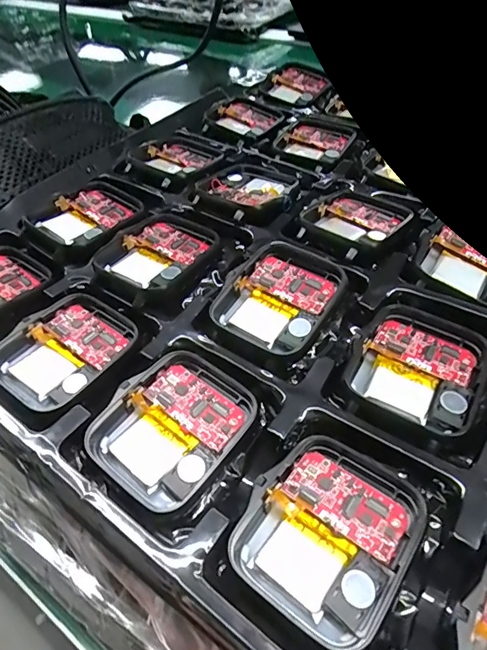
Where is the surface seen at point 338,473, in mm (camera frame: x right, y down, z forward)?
(25, 40, 116)

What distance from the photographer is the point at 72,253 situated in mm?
176

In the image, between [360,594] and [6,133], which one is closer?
[360,594]

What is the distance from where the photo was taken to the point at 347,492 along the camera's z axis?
0.113 m

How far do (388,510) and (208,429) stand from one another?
52mm

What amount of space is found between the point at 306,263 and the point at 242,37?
73.7cm

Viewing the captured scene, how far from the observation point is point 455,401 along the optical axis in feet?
0.408

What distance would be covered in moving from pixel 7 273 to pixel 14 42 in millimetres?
1307

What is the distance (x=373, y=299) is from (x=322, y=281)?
0.73 inches

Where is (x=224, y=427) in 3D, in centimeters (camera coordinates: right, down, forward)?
(-0.5, 3.0, 12.6)

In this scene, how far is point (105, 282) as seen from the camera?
164 millimetres

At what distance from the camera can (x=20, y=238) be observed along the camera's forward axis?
18.6 centimetres

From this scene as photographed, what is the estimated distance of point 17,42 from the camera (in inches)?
45.00

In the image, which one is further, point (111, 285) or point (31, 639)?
point (31, 639)

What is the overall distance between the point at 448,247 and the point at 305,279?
0.058m

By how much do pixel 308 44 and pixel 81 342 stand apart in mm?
787

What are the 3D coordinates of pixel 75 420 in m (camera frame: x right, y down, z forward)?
(-0.048, 0.027, 0.124)

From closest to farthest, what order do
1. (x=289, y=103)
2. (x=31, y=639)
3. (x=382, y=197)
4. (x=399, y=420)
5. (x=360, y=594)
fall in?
(x=360, y=594) → (x=399, y=420) → (x=382, y=197) → (x=289, y=103) → (x=31, y=639)

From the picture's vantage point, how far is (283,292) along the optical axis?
0.156 meters

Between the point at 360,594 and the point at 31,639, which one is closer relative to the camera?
the point at 360,594

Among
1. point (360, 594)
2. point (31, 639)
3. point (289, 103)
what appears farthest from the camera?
point (31, 639)

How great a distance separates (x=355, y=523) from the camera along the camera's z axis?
0.107 m

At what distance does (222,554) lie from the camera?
0.103 m
